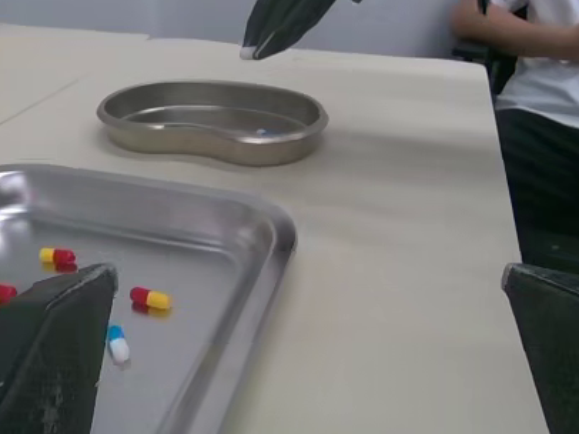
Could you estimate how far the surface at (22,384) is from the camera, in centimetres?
The camera is 6.2 cm from the surface at (22,384).
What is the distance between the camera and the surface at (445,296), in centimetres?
Depth: 28.3 cm.
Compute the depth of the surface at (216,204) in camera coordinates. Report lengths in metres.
It's 0.307 m away.
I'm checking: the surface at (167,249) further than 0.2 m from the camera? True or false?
true
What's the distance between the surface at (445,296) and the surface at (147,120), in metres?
approx 0.292 m
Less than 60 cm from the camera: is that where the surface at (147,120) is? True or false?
true
